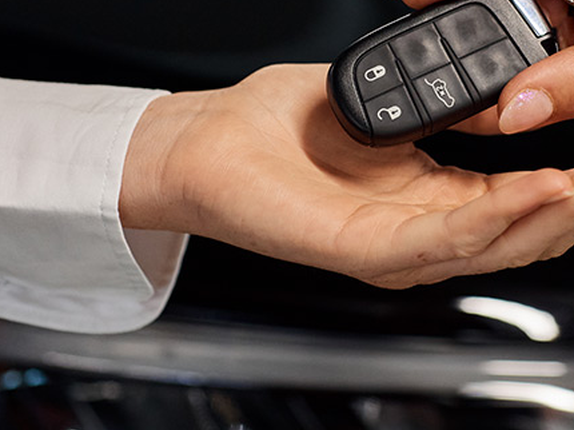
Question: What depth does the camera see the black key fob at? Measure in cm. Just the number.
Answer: 46.3

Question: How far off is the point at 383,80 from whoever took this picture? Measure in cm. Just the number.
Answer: 46.0

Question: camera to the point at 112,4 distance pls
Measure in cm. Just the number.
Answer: 49.9

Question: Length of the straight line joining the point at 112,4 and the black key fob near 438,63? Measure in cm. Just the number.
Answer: 11.2

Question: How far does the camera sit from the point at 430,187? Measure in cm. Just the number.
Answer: 47.1

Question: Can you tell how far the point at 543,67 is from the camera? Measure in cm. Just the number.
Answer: 44.9

